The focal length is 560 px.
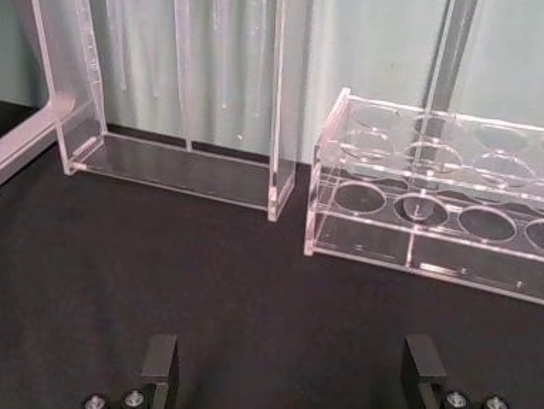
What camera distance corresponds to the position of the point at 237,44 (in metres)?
0.36

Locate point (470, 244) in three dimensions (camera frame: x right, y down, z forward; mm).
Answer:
(115, 23, 326)

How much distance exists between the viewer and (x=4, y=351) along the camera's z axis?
0.862 feet

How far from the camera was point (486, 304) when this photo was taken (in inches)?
11.74

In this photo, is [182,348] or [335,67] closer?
[182,348]

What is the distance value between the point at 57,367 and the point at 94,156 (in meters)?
0.17

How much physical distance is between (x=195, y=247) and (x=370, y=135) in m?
0.14

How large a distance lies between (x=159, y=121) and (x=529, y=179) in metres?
0.26

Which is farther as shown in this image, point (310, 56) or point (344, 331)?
point (310, 56)

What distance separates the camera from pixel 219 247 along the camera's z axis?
326 millimetres

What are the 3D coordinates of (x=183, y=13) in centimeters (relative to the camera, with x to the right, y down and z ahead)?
(-5.8, -12.5, 36.0)

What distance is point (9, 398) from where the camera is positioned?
244 millimetres

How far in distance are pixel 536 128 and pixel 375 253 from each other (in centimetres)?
12.2

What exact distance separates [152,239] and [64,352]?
87 mm

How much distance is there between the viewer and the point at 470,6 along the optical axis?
12.23 inches

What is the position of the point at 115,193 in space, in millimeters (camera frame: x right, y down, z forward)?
(-102, -7, 364)

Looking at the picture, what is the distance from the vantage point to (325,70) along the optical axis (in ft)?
1.18

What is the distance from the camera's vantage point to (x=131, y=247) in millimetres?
323

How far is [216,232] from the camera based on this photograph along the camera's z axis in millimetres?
338

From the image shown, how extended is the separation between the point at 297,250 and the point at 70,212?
144 millimetres

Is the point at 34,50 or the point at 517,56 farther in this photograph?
the point at 34,50
